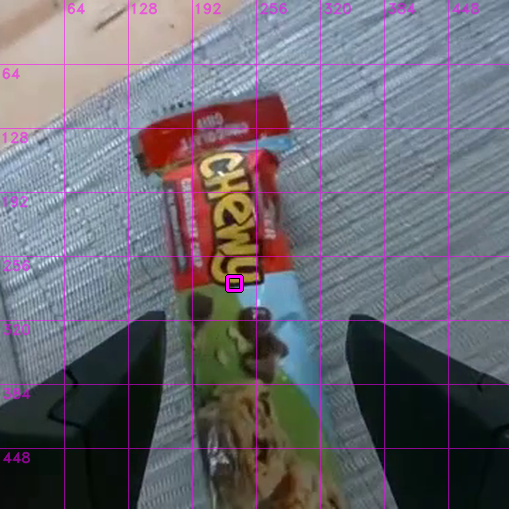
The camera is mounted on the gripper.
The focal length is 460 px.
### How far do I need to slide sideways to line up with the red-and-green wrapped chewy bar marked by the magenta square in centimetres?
left by 0.8 centimetres

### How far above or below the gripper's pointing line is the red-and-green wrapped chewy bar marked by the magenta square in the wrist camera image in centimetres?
up by 1.4 centimetres

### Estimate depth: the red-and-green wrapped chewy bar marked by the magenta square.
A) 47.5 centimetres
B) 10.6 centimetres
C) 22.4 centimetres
B)

